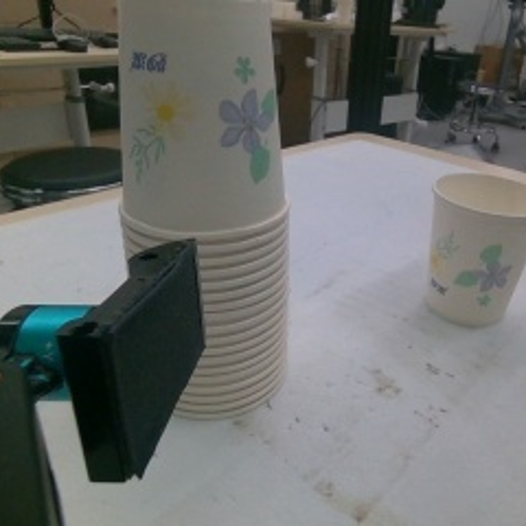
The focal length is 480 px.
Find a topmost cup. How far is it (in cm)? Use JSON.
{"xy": [198, 86], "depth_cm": 15.7}
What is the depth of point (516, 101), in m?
4.788
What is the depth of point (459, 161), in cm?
68.0
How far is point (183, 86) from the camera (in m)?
0.157
